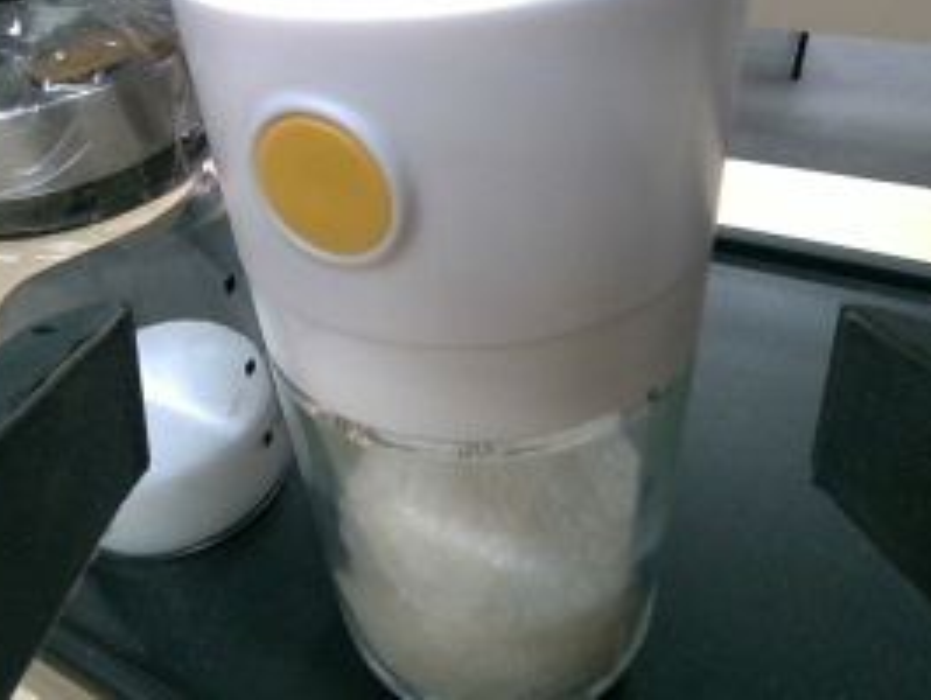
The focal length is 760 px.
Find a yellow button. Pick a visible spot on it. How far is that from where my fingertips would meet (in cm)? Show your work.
Where the fingertips would meet: pixel (468, 324), depth ≈ 11.2 cm
Yellow button: pixel (320, 173), depth ≈ 6.6 cm
Forward = object depth - fingertip depth = 6.6 - 11.2 = -4.6 cm
Right of the fingertips ≈ -1.6 cm
Down from the fingertips ≈ -1.6 cm
Straight-line distance = √(forward² + right² + down²) = √((-4.6)² + (-1.6)² + (-1.6)²) = 5.1 cm
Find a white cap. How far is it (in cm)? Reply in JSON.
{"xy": [463, 26], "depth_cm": 5.8}
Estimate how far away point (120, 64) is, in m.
0.12
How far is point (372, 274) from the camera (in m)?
0.07
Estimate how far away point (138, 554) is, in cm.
16.7
